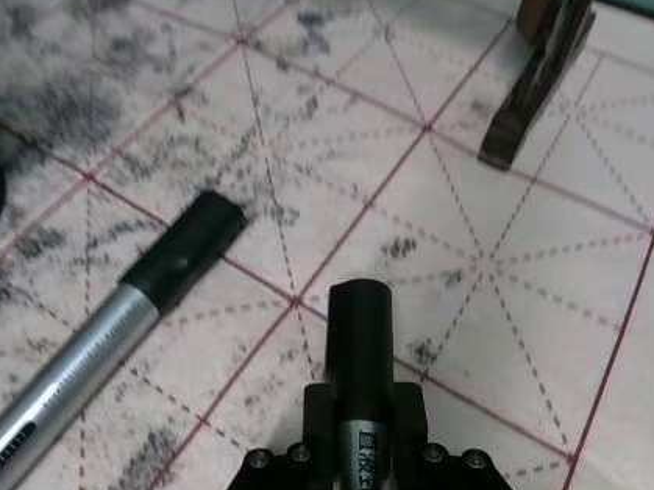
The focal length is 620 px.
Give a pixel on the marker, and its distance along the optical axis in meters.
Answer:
(361, 350), 0.159 meters

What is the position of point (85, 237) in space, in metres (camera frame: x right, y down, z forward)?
(-0.090, -0.003, 0.229)

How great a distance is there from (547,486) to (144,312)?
133 millimetres

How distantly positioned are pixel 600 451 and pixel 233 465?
0.360 feet

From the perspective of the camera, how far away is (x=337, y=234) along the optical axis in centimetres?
23.1

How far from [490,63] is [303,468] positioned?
224 mm

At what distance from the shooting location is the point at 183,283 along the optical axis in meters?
0.21

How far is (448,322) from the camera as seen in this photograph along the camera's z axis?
8.34 inches

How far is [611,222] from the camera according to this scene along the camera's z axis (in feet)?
0.78

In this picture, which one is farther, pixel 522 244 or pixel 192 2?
pixel 192 2

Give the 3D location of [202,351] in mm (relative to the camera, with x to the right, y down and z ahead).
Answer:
(-41, 35, 204)

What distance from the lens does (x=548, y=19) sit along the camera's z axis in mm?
217

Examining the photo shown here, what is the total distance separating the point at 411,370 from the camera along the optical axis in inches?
7.94

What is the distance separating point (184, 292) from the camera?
0.697ft

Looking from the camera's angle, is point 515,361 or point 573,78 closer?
point 515,361

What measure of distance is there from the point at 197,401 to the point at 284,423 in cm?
2.8

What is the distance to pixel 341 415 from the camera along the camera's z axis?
153mm

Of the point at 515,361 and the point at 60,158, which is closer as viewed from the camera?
the point at 515,361
